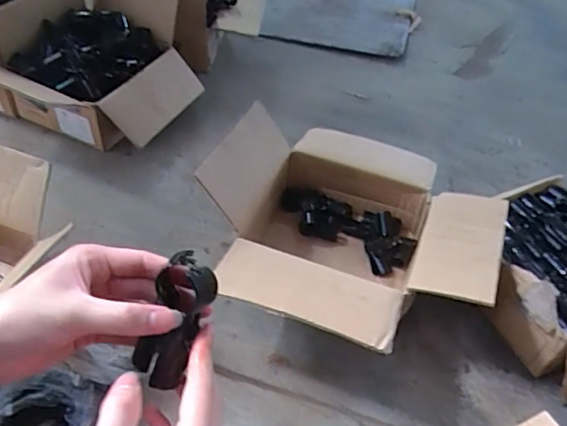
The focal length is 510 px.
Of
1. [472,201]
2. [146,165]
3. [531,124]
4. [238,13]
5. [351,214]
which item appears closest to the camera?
[472,201]

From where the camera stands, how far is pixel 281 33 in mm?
2175

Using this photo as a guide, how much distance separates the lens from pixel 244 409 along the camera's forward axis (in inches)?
32.54

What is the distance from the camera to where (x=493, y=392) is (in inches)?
34.44

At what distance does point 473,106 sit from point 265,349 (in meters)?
1.050

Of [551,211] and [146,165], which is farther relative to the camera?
[146,165]

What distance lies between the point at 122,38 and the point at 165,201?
2.006ft

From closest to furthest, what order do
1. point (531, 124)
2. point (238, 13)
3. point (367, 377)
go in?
point (367, 377) < point (531, 124) < point (238, 13)

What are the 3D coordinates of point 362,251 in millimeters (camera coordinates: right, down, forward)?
(167, 80, 1061)

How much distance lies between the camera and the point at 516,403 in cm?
86.5

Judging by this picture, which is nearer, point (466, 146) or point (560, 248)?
point (560, 248)

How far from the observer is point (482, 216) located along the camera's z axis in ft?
3.041

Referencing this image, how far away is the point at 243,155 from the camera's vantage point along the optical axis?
0.944m

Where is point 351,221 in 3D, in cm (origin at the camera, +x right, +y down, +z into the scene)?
(14.6, 1.8, 108.6)

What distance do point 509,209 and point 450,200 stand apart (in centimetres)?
13.0

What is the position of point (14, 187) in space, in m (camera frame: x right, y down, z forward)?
(-0.486, -0.046, 0.919)

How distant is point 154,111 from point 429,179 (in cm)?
71.0

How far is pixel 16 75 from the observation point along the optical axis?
1327mm

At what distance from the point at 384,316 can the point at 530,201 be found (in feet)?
1.703

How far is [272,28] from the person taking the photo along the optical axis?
2216mm

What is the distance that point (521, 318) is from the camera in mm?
896

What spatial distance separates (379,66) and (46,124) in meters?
1.015

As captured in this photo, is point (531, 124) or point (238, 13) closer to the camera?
point (531, 124)
